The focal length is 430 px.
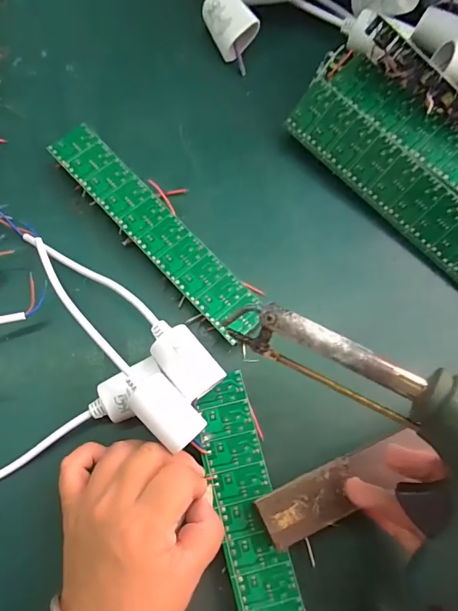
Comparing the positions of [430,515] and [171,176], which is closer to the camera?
[430,515]

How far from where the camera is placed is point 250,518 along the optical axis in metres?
0.258

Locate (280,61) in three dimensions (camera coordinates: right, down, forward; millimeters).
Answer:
(39, -193, 381)

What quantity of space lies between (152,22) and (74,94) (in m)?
0.092

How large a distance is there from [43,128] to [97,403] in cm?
22.9

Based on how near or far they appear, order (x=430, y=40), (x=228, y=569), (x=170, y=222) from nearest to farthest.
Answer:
(x=228, y=569), (x=170, y=222), (x=430, y=40)

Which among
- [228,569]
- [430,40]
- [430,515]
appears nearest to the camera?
[430,515]

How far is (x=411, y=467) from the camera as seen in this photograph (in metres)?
0.226

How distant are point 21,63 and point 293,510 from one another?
1.317ft

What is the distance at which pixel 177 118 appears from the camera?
1.201 ft

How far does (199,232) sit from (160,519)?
0.691ft

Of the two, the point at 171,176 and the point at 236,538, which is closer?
the point at 236,538

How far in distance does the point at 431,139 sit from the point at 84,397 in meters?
0.302

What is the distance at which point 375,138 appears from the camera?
0.334m

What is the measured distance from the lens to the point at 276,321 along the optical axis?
0.732 feet

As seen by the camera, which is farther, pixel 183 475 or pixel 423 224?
pixel 423 224

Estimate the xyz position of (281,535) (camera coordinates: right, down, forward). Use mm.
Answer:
(31, 136, 241)

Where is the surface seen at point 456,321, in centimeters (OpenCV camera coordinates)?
(16.4, 1.4, 32.9)

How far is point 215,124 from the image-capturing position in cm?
36.4

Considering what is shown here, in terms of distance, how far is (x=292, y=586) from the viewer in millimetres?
246

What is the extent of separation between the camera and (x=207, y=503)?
242 millimetres

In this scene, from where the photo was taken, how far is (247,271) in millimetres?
335

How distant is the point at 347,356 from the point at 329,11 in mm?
307
